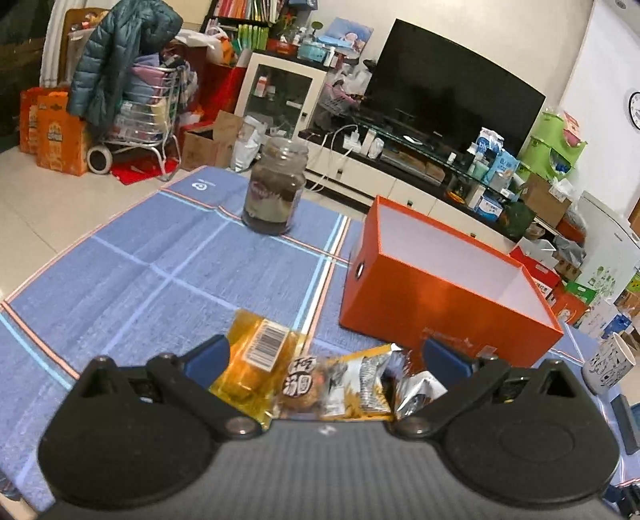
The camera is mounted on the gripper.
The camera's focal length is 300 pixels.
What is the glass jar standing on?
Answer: A table with a blue cloth
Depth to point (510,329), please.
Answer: About 30.7 cm.
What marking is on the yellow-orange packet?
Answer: It has a white label with a black barcode.
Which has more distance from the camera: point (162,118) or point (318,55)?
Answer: Point (318,55).
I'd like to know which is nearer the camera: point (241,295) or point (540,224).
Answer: Point (241,295).
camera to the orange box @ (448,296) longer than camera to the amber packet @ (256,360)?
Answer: Yes.
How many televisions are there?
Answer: One
